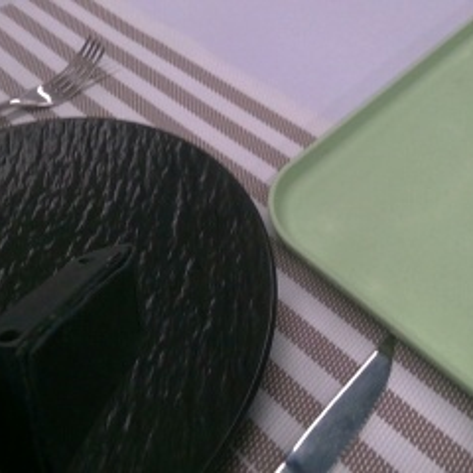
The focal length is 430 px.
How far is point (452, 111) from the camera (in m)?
0.260
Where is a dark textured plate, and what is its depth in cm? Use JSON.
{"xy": [44, 192], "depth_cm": 21.1}
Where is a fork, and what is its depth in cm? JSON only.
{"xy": [81, 71], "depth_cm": 28.4}
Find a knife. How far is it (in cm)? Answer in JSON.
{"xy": [328, 438], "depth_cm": 16.2}
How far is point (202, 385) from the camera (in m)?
0.158
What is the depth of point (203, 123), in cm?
25.7
